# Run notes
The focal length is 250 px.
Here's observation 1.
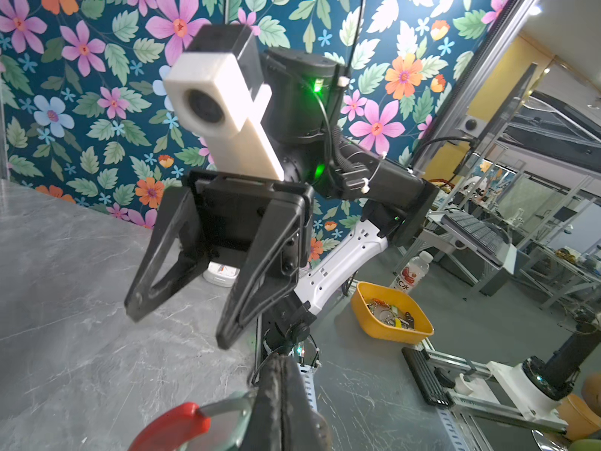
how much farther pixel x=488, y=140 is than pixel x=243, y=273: 43 centimetres
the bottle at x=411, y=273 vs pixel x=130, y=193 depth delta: 24 centimetres
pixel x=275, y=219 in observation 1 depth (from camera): 15 centimetres
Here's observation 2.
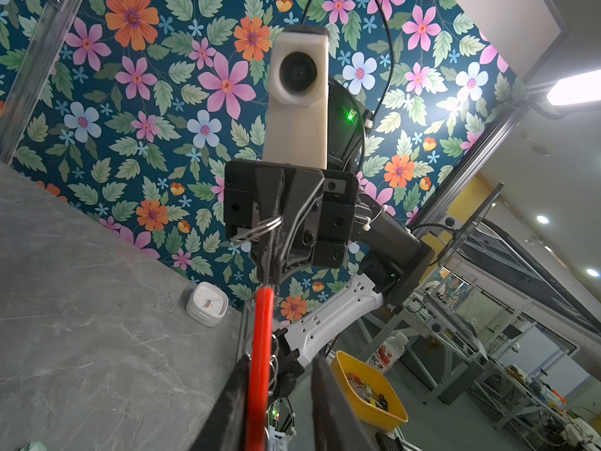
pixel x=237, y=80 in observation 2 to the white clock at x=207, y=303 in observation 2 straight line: 53 centimetres
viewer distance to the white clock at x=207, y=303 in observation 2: 60 centimetres
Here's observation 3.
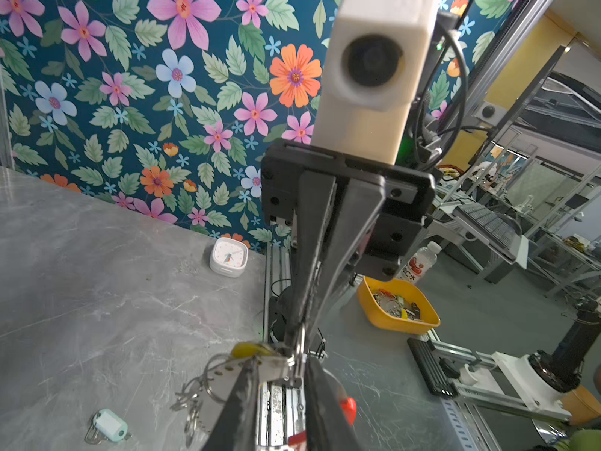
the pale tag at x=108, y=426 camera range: 32 centimetres
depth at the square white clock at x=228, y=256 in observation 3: 63 centimetres
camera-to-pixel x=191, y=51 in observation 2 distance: 60 centimetres
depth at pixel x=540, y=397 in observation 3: 75 centimetres
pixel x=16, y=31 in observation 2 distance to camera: 49 centimetres
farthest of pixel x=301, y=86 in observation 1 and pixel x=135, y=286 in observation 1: pixel x=301, y=86 in observation 1
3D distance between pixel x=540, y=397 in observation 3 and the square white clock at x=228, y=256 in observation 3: 94 centimetres
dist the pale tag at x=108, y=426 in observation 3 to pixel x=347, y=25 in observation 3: 48 centimetres
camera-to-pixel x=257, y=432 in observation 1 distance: 6 centimetres
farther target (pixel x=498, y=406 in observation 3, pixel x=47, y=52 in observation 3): pixel x=498, y=406 in observation 3
